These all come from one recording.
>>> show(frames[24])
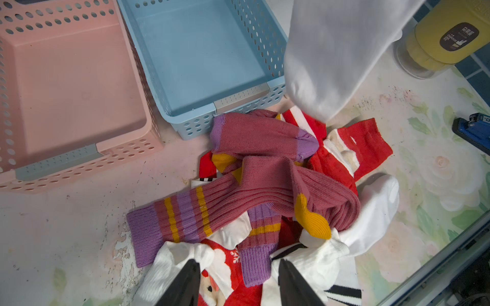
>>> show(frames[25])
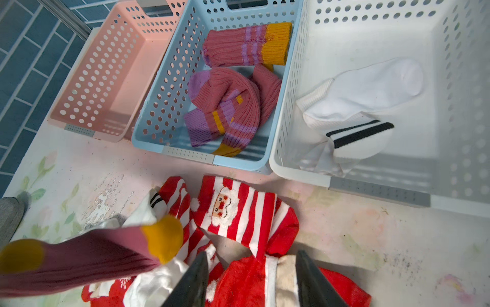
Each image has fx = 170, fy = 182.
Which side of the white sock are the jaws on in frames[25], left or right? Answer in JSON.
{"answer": "left"}

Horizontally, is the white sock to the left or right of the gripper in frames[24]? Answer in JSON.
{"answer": "right"}

